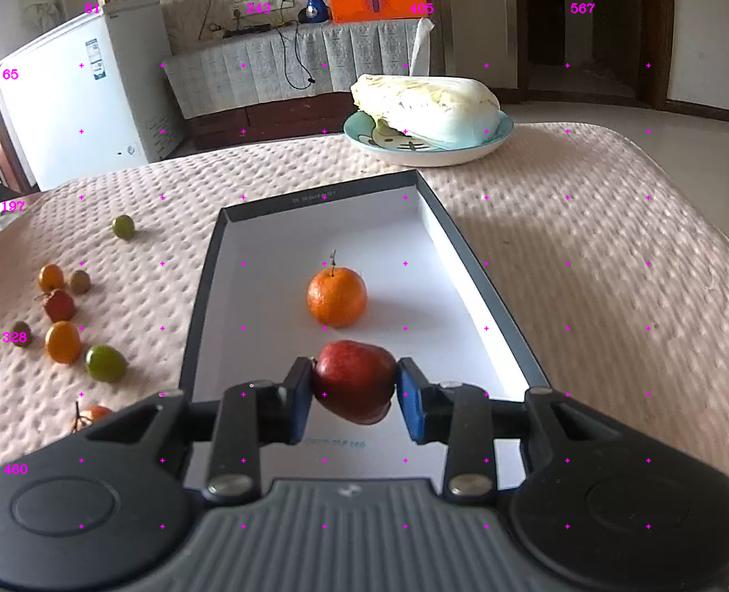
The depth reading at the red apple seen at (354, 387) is 13 centimetres.
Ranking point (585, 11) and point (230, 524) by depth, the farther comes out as point (585, 11).
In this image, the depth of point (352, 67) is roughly 153 centimetres.
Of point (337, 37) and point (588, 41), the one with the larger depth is point (588, 41).
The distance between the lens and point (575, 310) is 25 centimetres.
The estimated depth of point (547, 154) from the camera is 43 centimetres.
